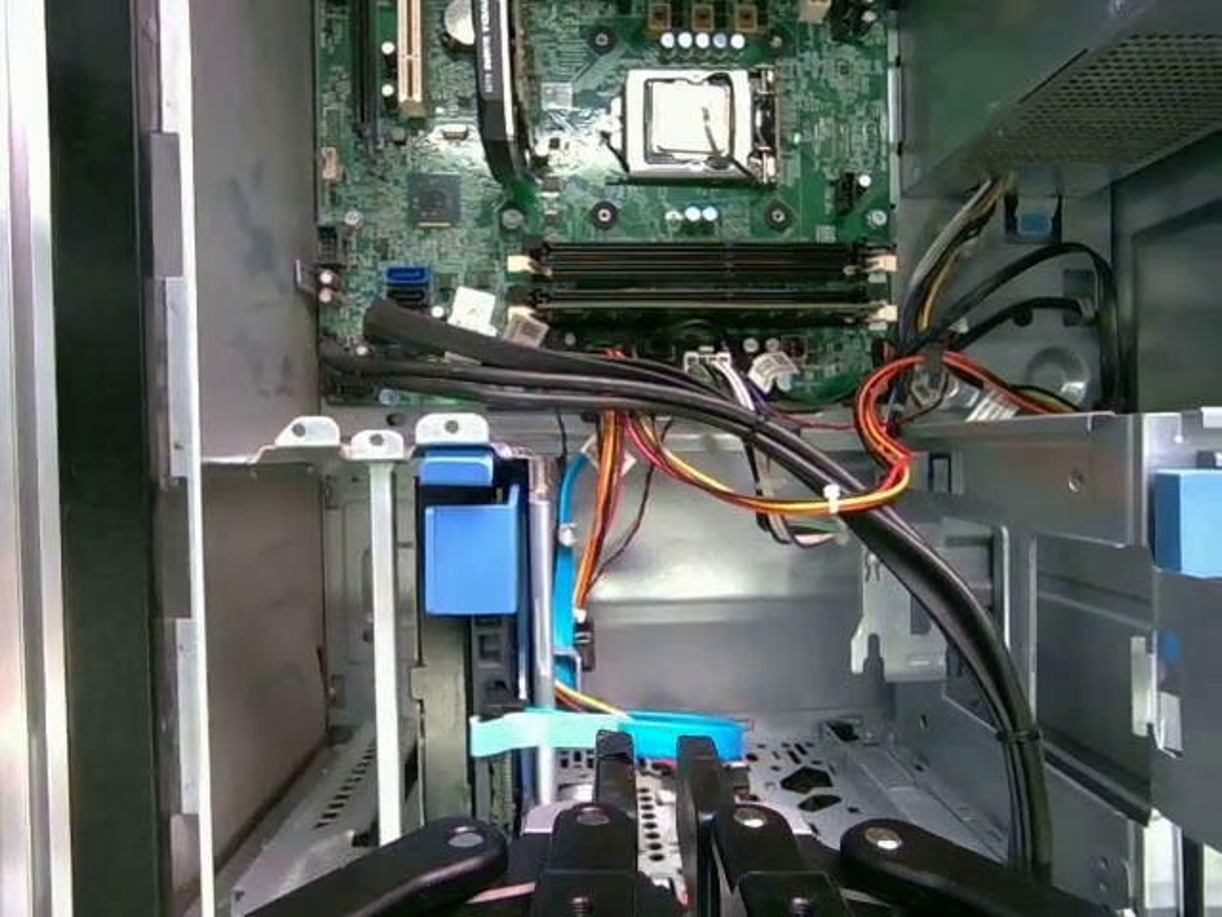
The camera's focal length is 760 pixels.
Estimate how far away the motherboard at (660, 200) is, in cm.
32.7
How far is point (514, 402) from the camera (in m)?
0.252
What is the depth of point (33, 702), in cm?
33.5
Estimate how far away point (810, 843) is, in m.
0.109
